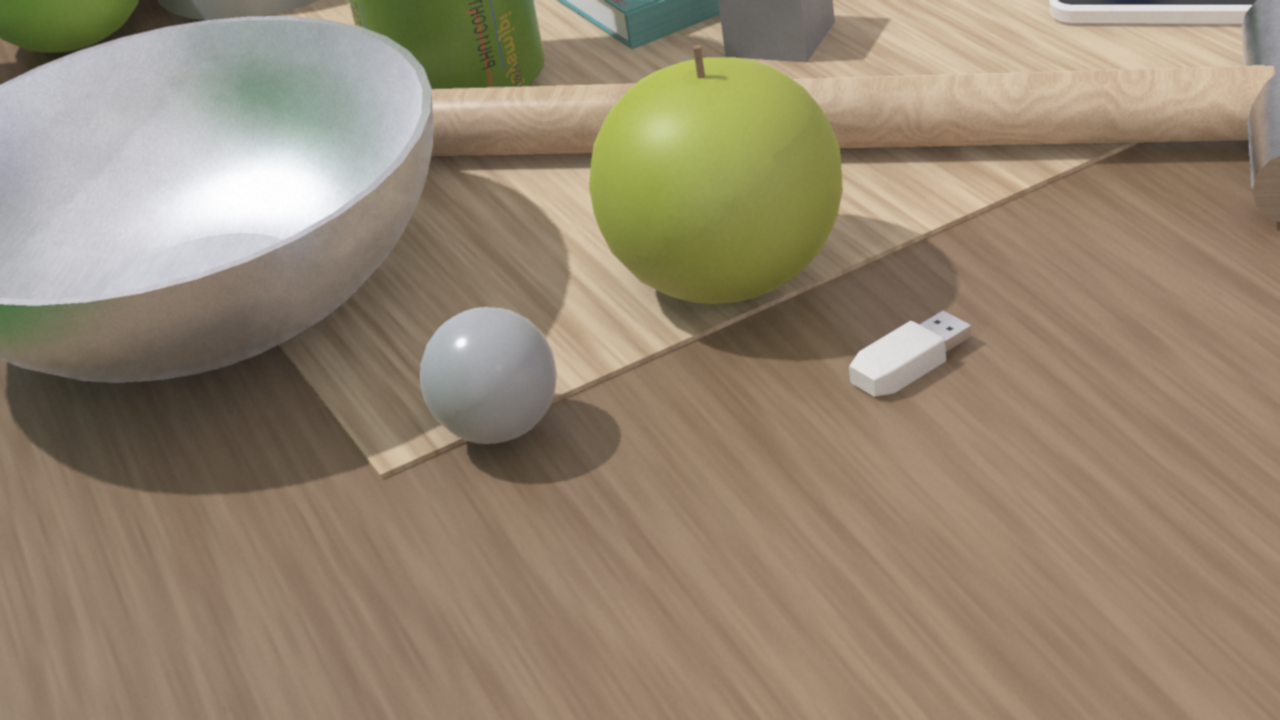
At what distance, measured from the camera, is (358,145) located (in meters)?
0.704

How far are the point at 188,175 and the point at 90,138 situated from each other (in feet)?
0.122

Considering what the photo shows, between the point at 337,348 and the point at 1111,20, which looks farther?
the point at 1111,20

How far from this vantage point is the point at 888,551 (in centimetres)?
53.0

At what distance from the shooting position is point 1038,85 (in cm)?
66.9

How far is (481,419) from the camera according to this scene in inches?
22.41

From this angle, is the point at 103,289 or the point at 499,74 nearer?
the point at 103,289

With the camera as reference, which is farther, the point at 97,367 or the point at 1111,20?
the point at 1111,20

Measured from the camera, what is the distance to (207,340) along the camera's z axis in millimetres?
592

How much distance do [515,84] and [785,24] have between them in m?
0.106

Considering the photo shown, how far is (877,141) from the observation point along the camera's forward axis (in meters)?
0.688

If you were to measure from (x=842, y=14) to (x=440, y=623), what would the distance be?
14.03 inches

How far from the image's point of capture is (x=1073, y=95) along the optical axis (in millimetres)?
665

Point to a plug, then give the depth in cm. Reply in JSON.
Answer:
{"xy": [907, 354], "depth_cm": 58.6}

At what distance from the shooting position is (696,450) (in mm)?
578

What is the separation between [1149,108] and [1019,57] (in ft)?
0.294

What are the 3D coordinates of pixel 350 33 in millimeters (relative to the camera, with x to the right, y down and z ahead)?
(-102, -115, 697)

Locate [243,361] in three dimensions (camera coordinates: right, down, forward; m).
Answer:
(-0.130, 0.000, 0.651)
